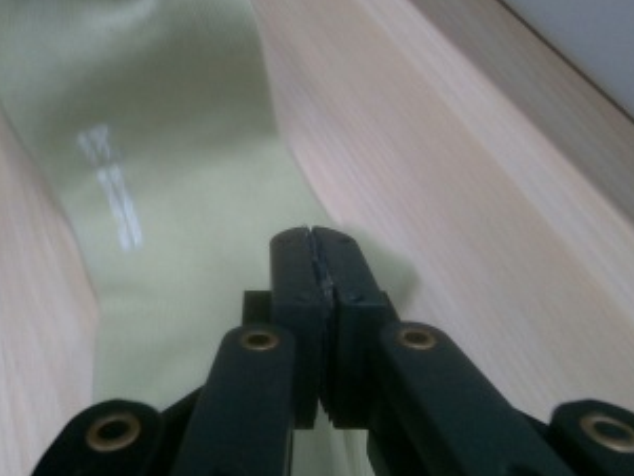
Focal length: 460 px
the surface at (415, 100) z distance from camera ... 18.0 cm
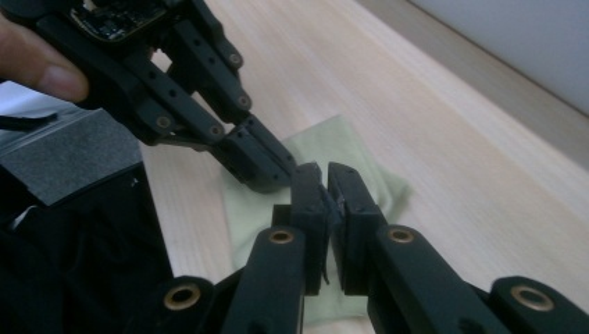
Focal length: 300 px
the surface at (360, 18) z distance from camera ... 25.0 cm
